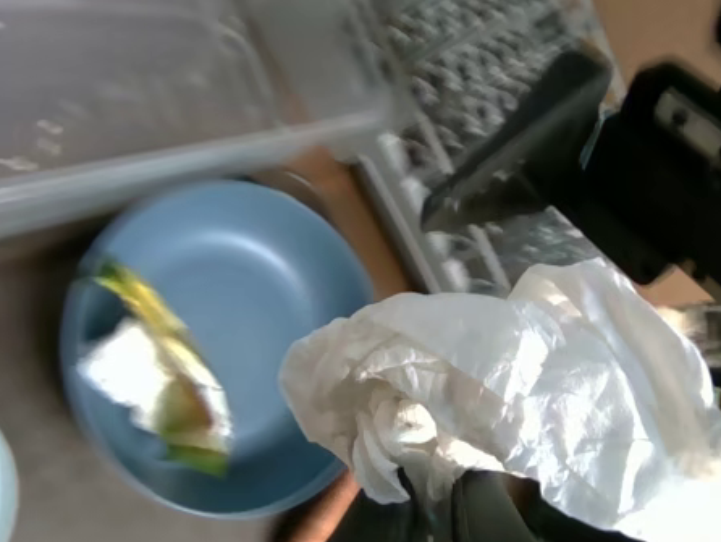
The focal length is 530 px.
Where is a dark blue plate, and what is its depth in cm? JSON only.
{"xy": [251, 266], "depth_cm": 37.3}
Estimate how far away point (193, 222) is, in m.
0.33
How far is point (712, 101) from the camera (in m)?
0.17
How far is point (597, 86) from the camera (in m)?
0.17
